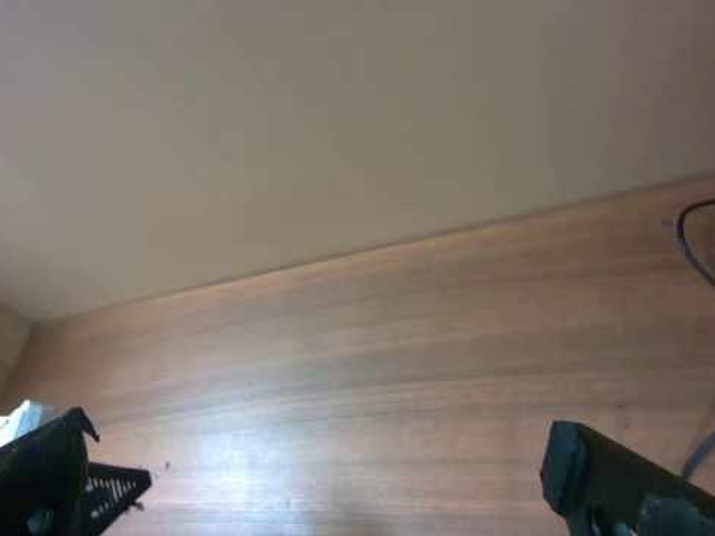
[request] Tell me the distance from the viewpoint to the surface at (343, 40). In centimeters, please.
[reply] 50.1 cm
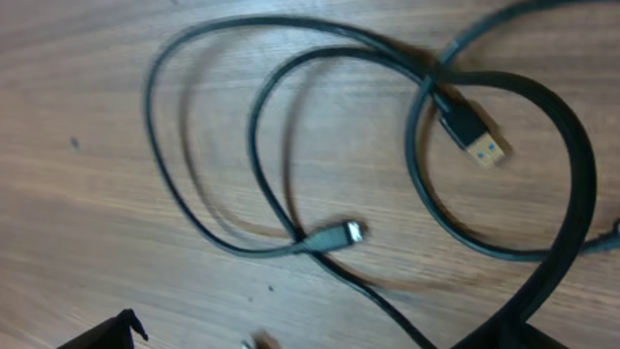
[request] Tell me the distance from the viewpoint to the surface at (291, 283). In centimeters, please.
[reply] 29.2 cm
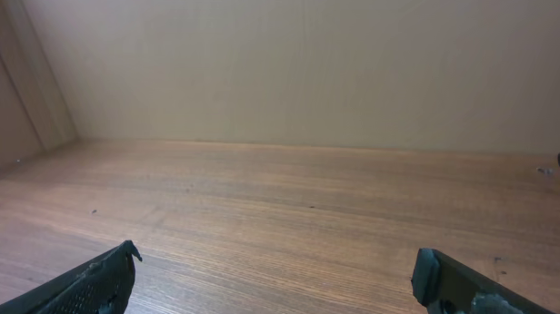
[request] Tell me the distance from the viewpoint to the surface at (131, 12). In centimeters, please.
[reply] 70.1 cm
